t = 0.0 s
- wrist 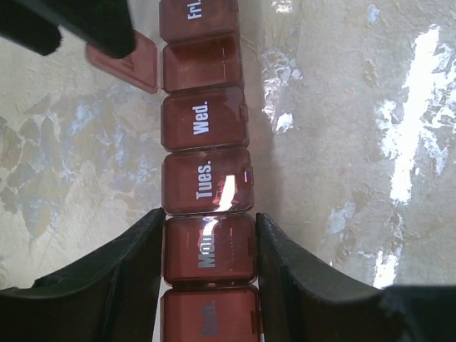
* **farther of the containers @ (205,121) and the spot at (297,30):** the spot at (297,30)
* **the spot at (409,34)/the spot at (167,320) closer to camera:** the spot at (167,320)
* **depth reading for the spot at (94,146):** 21cm
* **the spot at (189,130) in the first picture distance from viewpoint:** 14cm
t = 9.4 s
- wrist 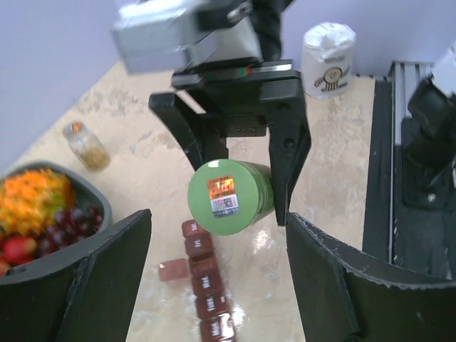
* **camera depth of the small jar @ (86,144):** 50cm
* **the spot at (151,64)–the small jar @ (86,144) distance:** 44cm
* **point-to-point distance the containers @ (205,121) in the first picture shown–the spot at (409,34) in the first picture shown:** 11cm
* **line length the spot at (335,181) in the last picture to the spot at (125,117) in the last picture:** 48cm
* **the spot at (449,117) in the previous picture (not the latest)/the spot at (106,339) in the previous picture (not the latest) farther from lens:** the spot at (449,117) in the previous picture (not the latest)
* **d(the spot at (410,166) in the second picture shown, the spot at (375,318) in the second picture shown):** 47cm
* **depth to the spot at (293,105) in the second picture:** 16cm
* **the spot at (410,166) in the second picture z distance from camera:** 45cm
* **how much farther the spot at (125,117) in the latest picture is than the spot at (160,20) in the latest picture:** 53cm
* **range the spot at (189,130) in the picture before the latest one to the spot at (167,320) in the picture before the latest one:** 8cm
